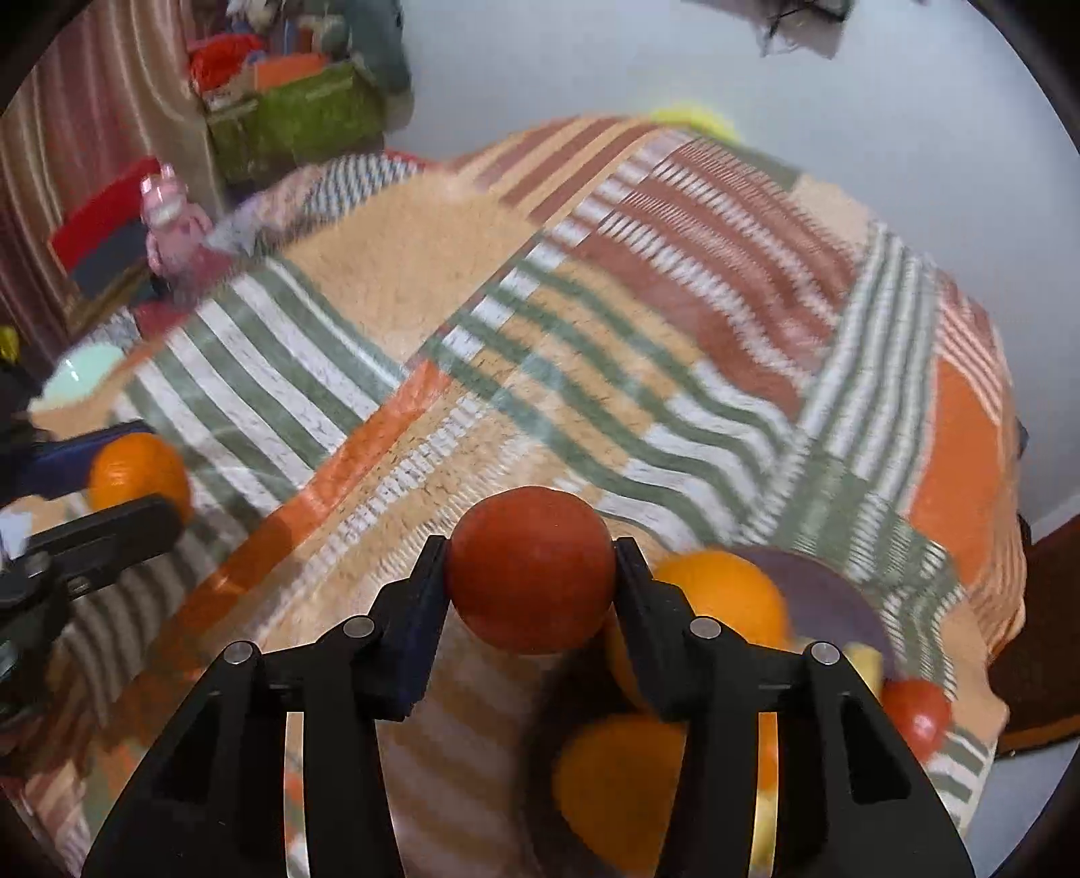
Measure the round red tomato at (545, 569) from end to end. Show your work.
Physical size: about 4.3 cm
Endpoints: (446, 578), (615, 563)
Apparent size = sqrt((615 - 446)^2 + (578 - 563)^2) = 170 px
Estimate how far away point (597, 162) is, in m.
0.260
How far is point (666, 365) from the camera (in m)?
0.231
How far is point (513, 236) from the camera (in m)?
0.250
